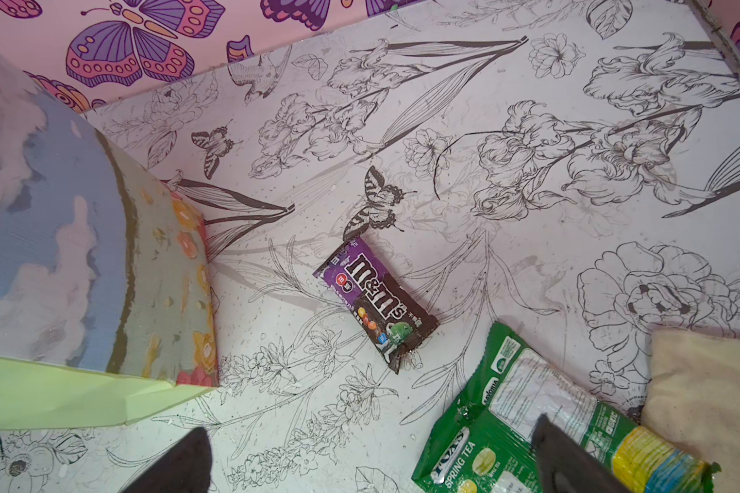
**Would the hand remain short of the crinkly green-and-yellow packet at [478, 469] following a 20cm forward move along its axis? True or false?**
False

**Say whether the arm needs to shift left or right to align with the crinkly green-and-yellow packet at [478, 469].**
Right

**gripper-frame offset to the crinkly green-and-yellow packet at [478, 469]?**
7.3cm to the right / 13.5cm down / 8.2cm forward

